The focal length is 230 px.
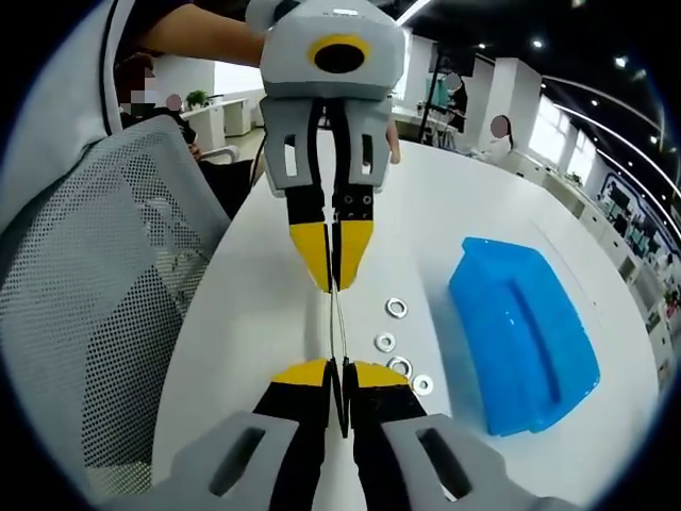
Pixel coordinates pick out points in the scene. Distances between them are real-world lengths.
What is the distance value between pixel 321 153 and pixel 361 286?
376 mm

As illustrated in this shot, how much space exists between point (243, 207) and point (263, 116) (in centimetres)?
18.2

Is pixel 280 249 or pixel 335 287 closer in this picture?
pixel 335 287

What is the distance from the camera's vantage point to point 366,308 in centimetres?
18.1

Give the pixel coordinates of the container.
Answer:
(521, 335)

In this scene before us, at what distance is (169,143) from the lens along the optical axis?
0.16m

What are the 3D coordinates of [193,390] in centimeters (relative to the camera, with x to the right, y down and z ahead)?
(-10.2, 8.8, 10.9)

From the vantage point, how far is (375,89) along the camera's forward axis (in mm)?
103

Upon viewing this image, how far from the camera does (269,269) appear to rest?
0.20 meters

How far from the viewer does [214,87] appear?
9.400 feet

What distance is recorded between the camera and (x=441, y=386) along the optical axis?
134 millimetres

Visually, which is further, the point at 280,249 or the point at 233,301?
the point at 280,249

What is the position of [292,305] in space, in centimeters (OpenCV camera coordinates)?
(-4.1, 3.5, 17.5)

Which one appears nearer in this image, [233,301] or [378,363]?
[378,363]

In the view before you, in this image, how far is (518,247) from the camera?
0.605 feet

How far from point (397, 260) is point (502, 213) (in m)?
0.32

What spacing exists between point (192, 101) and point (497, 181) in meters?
3.84

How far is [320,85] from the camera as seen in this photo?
9.7 centimetres

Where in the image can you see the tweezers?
(332, 324)
